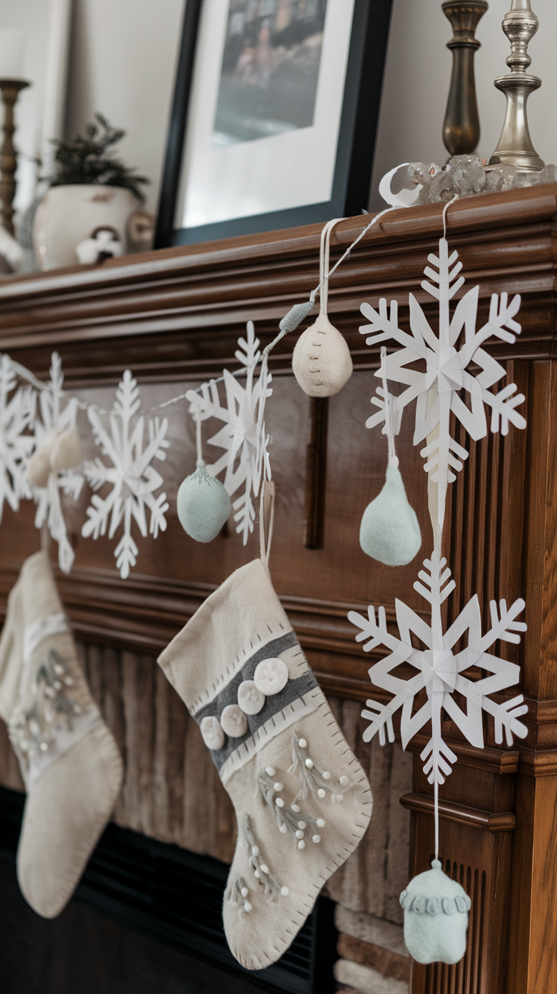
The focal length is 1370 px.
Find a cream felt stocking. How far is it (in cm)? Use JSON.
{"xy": [270, 758], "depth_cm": 135.3}
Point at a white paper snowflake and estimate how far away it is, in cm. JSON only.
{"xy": [447, 368], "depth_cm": 124.1}
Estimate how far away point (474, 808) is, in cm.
129.0
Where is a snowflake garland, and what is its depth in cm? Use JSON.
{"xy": [438, 576], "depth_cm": 125.5}
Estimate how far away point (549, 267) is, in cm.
118.6
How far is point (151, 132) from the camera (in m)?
1.98
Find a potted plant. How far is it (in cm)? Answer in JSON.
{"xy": [86, 196], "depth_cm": 176.2}
